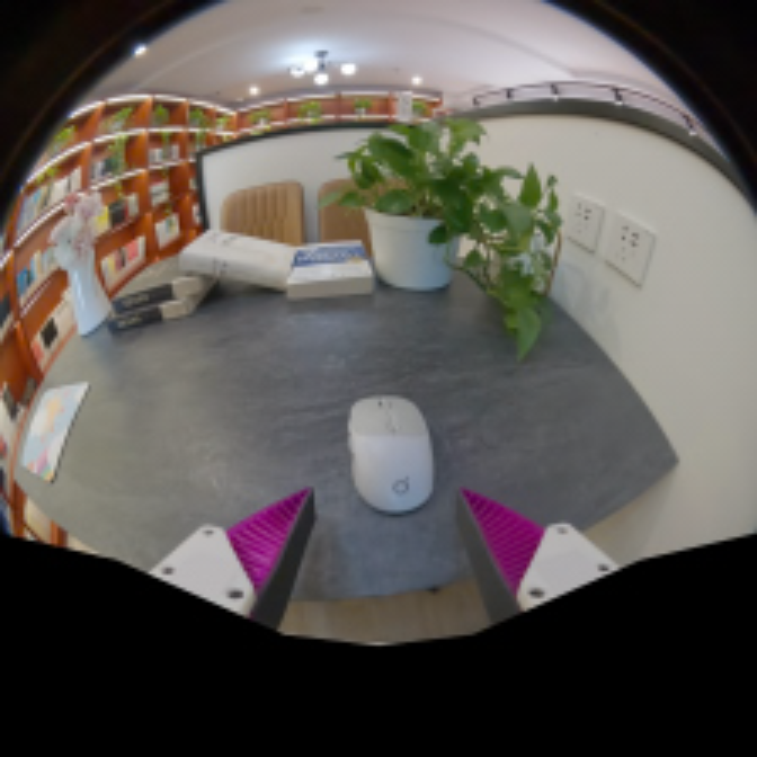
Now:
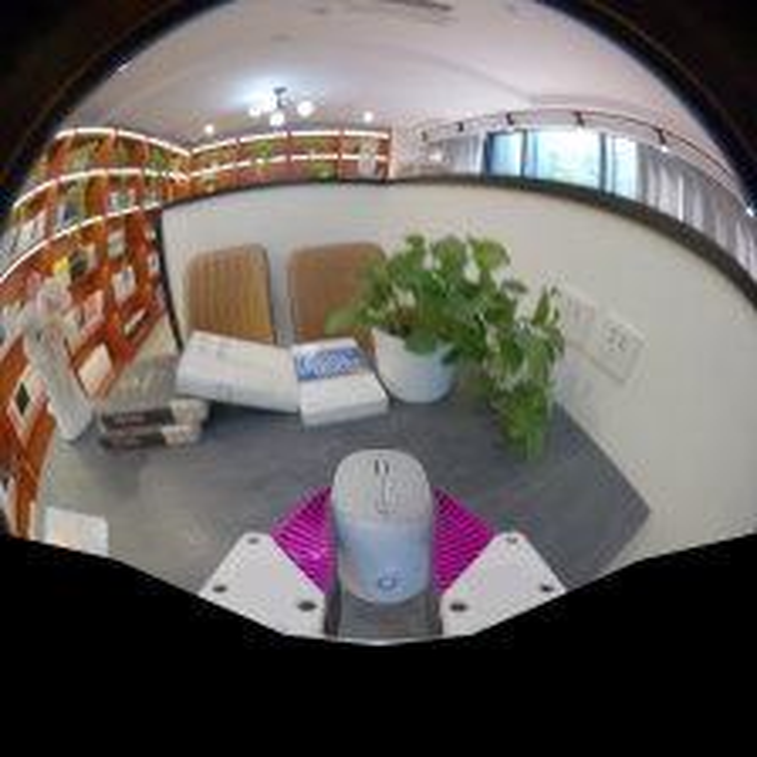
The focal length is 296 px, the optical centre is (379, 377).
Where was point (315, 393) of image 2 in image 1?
[304, 272]
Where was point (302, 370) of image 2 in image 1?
[300, 258]
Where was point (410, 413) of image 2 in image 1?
[397, 296]
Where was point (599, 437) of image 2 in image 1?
[618, 355]
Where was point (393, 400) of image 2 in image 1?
[383, 285]
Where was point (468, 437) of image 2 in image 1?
[456, 322]
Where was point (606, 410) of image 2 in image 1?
[624, 321]
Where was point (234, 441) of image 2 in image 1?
[221, 312]
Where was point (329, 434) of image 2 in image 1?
[309, 307]
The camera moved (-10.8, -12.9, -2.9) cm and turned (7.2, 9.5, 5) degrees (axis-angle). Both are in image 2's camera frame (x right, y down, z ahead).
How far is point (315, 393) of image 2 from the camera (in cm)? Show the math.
In image 1: (304, 272)
Lens distortion: too large to triangulate
Estimated depth ≈ 48.2 cm
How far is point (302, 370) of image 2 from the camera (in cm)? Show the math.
In image 1: (300, 258)
Lens distortion: too large to triangulate
Estimated depth ≈ 53.5 cm
